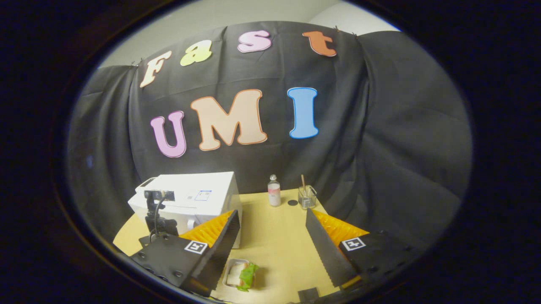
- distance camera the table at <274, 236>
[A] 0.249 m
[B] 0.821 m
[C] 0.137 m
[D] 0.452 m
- [D]
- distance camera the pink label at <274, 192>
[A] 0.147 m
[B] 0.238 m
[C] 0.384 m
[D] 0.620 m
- [D]
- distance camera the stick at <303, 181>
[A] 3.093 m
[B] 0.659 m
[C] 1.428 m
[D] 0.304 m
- [B]
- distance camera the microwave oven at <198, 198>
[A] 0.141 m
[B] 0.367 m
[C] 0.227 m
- [B]
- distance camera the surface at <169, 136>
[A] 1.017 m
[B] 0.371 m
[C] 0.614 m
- [C]
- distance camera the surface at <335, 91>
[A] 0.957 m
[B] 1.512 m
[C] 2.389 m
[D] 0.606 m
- [D]
